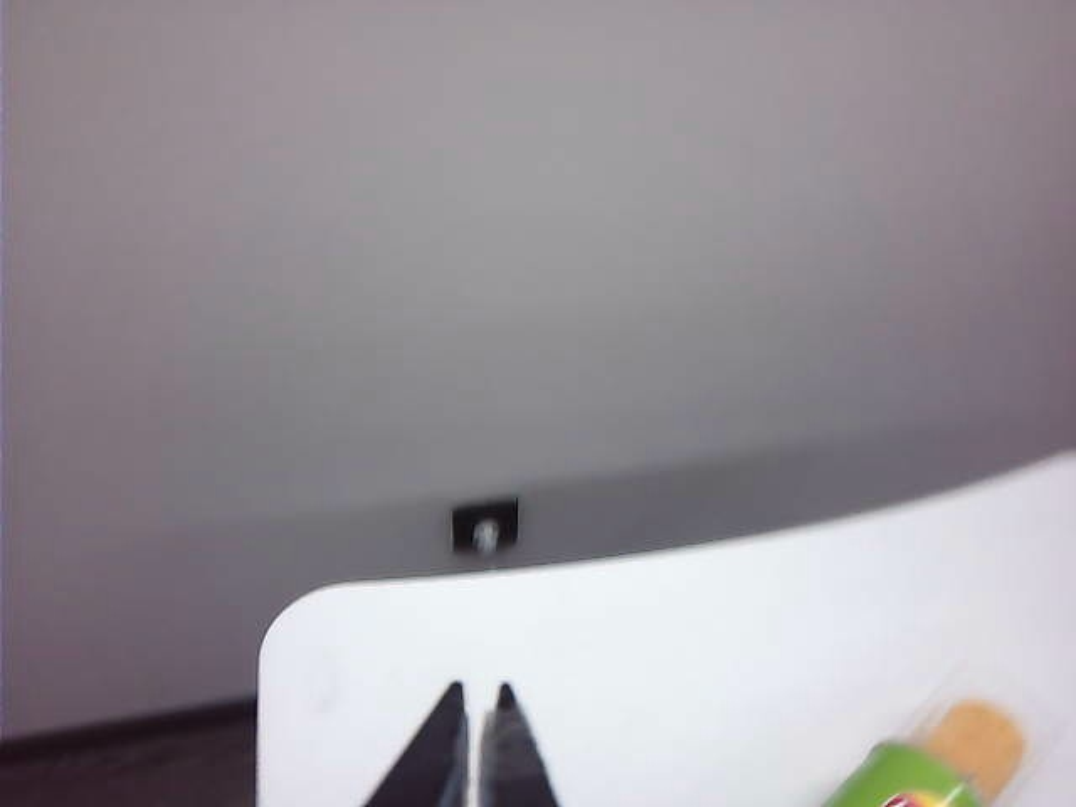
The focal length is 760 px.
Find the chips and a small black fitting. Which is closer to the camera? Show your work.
Chips: pixel (981, 740), depth ≈ 39.2 cm
Small black fitting: pixel (486, 528), depth ≈ 98.9 cm
Compare the depths: 39.2 < 98.9
Answer: chips
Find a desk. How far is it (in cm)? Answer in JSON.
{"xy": [675, 638], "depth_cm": 50.2}
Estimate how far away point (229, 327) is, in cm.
72.5
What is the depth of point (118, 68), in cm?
56.5
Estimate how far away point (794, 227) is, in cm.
80.5
